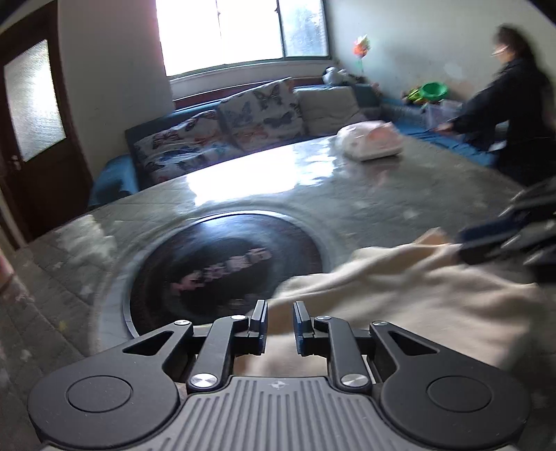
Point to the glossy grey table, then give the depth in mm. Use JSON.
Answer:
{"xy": [382, 194], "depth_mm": 362}

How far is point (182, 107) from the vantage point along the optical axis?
1935 mm

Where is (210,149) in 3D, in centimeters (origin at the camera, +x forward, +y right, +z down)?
(154.3, -44.4, -60.9)

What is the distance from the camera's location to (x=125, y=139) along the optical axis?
1.523 meters

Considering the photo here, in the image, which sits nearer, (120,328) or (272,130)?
(120,328)

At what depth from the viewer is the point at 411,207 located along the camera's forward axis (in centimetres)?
32.7

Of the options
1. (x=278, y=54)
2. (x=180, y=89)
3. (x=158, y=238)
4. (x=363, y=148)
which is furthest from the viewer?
(x=278, y=54)

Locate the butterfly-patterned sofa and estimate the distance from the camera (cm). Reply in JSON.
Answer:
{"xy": [243, 118], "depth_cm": 167.6}

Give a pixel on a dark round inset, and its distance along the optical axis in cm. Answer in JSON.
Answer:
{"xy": [226, 264], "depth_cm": 28.2}

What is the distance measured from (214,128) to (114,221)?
1448 millimetres

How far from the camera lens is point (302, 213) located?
34.4cm

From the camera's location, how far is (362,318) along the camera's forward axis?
0.604ft

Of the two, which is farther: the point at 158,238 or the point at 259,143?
the point at 259,143

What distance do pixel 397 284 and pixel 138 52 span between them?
2.067 metres

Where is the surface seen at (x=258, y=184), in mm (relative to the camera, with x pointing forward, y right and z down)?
(434, -36, -102)

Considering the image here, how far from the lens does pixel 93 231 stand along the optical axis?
38.7 centimetres

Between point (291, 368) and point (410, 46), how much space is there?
2.730 meters

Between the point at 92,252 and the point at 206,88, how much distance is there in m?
2.395

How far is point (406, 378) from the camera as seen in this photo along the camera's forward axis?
0.185 ft

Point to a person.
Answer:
(514, 104)

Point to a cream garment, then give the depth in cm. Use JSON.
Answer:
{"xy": [400, 288], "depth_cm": 19.9}

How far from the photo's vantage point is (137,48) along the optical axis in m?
1.219
